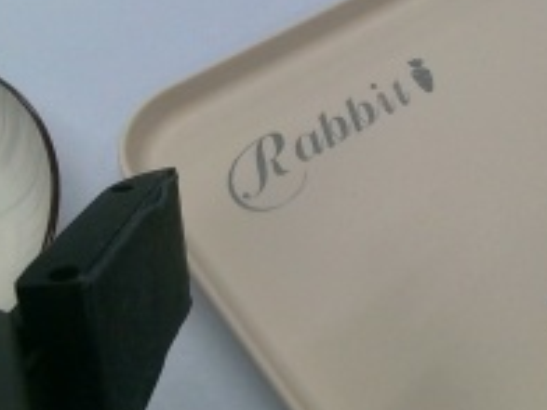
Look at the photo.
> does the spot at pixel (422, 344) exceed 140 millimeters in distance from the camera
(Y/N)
Y
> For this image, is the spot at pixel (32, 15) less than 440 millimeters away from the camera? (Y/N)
Y
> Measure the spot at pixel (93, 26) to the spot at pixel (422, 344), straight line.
~211 millimeters
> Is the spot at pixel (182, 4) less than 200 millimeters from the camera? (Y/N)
N
